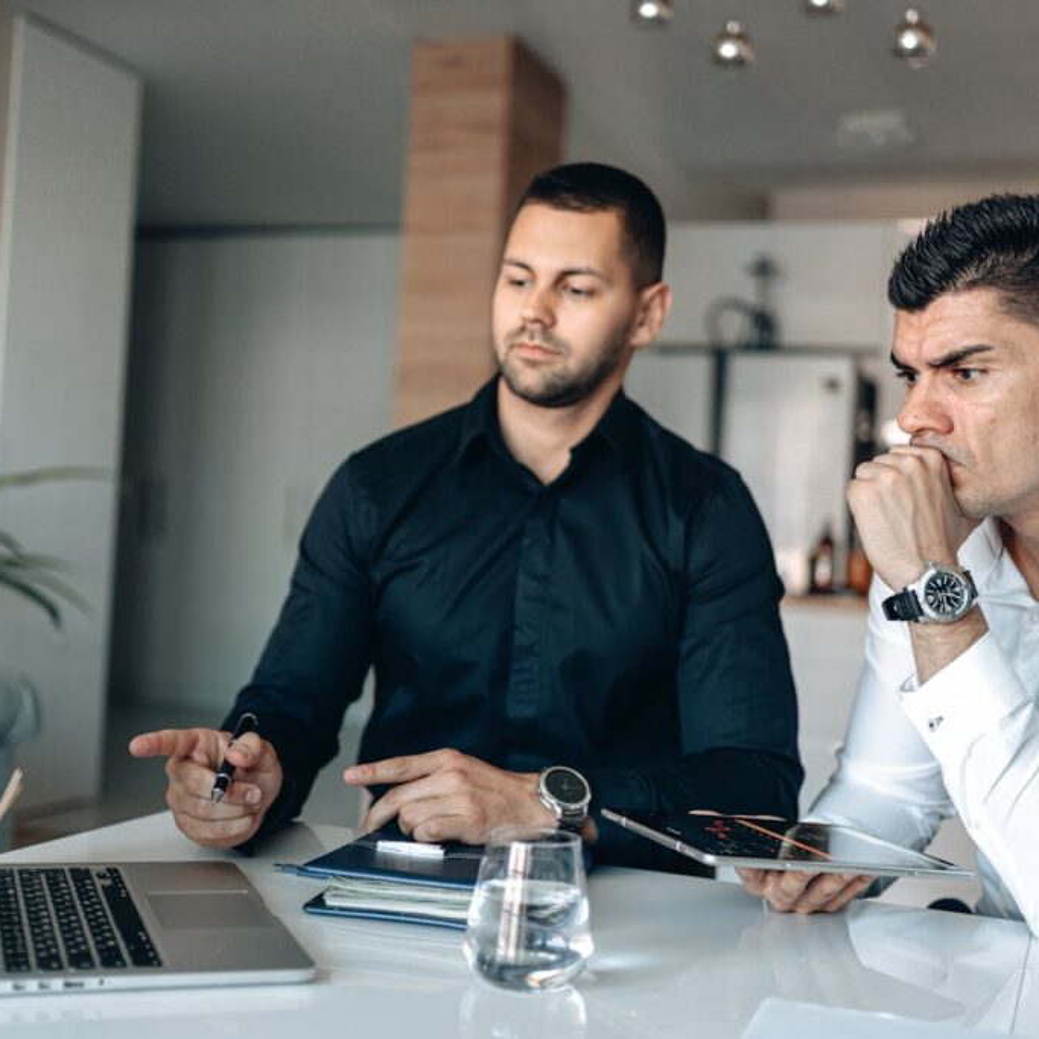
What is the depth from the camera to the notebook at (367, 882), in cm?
114.7
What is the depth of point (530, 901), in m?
0.955
